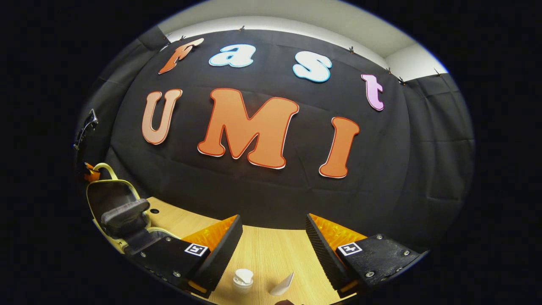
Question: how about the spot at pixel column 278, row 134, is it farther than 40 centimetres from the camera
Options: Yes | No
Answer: Yes

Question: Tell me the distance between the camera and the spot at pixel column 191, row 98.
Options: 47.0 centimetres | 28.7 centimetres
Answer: 47.0 centimetres

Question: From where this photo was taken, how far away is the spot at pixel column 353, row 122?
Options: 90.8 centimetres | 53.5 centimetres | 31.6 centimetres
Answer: 53.5 centimetres

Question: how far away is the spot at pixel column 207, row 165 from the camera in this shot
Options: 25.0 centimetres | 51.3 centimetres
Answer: 51.3 centimetres

